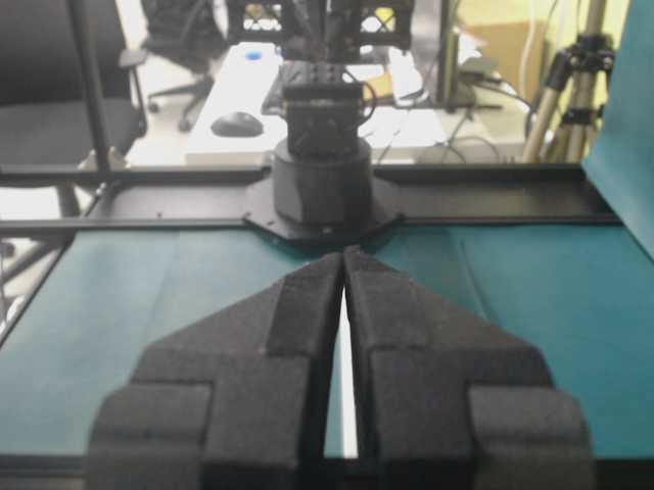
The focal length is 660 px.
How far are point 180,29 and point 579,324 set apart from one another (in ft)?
8.092

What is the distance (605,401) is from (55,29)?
1899mm

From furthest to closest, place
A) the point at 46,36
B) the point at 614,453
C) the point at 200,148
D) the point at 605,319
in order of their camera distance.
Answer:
the point at 46,36, the point at 200,148, the point at 605,319, the point at 614,453

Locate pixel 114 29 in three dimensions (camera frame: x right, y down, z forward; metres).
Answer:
(-0.647, -0.703, 2.067)

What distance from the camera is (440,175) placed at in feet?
3.146

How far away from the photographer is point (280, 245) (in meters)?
0.765

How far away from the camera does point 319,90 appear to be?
705 millimetres

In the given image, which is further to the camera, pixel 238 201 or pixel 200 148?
pixel 200 148

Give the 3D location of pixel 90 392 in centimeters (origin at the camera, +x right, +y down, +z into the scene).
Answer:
(-18.9, 11.3, 54.1)

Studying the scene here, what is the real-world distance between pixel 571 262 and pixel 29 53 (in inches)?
69.18

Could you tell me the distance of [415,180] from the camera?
95.6 cm

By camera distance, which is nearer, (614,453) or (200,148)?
(614,453)

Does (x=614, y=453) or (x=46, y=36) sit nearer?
(x=614, y=453)

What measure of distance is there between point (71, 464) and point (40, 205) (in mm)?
500

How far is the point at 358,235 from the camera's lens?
2.537 ft

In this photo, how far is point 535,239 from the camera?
2.689 feet

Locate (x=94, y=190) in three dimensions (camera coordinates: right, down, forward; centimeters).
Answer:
(-31.1, -8.7, 90.5)

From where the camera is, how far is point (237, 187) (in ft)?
2.948

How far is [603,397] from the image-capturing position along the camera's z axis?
0.575 metres

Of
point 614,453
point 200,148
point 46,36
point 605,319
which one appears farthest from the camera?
point 46,36

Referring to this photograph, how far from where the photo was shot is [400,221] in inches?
32.57

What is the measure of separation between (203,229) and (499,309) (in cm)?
34.9

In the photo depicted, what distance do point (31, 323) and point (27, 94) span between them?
5.310 ft
